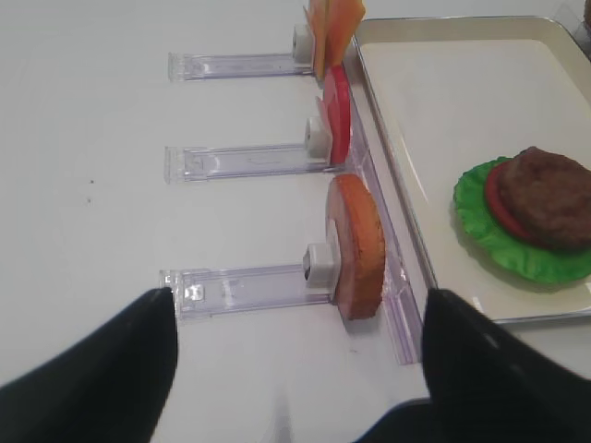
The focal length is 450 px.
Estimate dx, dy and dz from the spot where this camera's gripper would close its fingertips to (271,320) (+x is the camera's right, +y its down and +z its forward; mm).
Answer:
(-19, 58, 205)

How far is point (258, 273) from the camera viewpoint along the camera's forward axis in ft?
1.140

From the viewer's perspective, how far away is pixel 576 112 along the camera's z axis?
47.4cm

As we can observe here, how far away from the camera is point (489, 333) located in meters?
0.091

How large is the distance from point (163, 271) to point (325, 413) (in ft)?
0.504

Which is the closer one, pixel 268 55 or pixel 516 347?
pixel 516 347

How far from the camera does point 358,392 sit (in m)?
0.302

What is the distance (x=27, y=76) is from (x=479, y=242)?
45.9cm

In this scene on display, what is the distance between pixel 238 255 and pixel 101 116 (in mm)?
204

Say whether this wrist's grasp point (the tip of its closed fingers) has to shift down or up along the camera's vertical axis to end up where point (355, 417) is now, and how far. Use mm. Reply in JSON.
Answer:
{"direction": "down", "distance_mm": 111}

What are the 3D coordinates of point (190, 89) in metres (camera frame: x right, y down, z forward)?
(-0.109, -0.114, 0.467)

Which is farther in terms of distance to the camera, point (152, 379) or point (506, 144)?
point (506, 144)

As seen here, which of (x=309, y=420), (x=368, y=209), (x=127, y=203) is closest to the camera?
(x=368, y=209)

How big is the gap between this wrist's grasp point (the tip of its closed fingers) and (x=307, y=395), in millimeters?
204

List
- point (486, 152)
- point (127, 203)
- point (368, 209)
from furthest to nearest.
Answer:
point (486, 152) → point (127, 203) → point (368, 209)

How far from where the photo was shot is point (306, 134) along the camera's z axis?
1.318ft

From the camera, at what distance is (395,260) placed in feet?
1.180

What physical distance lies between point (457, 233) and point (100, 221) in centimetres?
29.4

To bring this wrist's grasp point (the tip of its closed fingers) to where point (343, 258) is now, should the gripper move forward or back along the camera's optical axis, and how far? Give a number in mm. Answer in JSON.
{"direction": "forward", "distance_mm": 166}

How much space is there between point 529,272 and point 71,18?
21.31 inches

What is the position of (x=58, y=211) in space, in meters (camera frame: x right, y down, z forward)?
(-0.193, 0.009, 0.371)

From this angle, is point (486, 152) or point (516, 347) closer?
point (516, 347)

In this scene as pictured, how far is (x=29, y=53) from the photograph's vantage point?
486 mm

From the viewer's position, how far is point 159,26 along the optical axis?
1.732ft

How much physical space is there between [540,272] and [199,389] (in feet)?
0.845

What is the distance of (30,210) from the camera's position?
37.0 cm

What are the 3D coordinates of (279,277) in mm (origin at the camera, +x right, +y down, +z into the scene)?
(-13, 59, 347)
